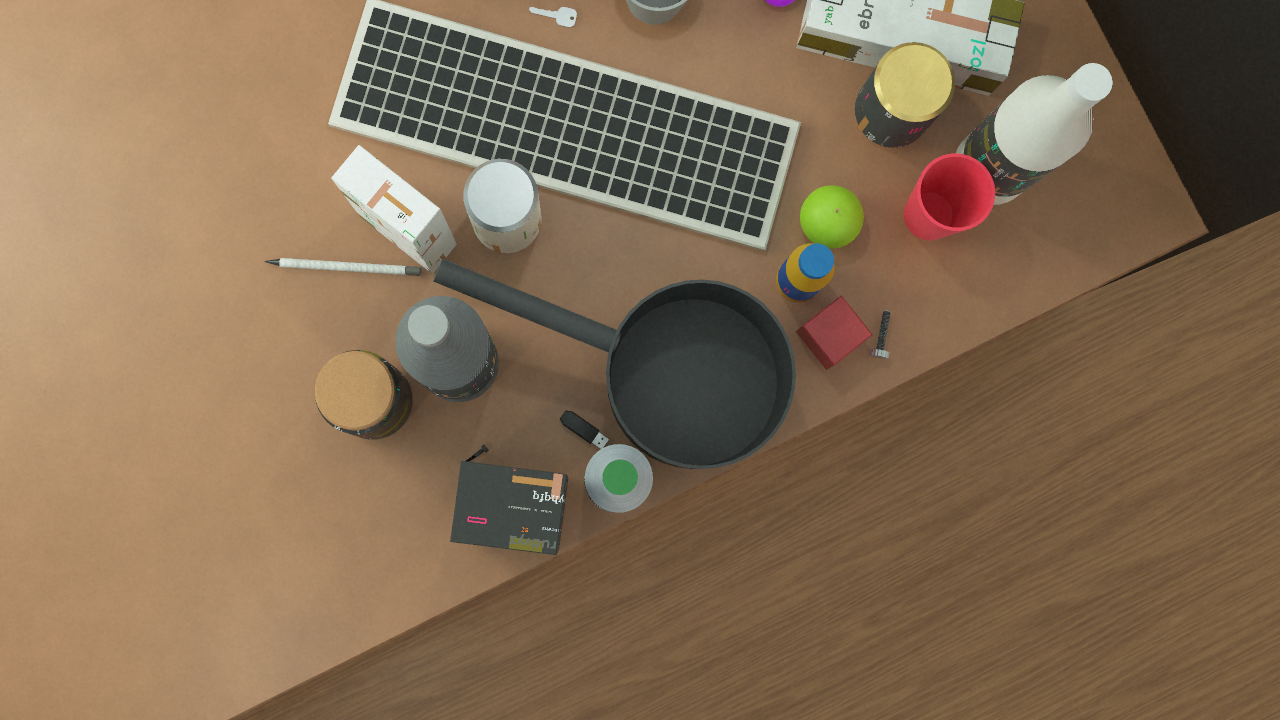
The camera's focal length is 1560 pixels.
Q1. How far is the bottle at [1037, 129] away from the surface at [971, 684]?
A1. They're about 3.3 feet apart.

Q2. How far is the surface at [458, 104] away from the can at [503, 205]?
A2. They're about 0.5 feet apart.

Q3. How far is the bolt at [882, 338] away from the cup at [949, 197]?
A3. They're about 0.5 feet apart.

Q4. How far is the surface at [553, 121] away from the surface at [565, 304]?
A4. They're about 0.6 feet apart.

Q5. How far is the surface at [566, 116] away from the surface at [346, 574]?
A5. They're about 1.6 feet apart.

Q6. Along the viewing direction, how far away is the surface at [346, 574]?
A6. Approximately 4.8 feet.

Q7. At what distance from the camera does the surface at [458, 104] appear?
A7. Maybe 4.9 feet.

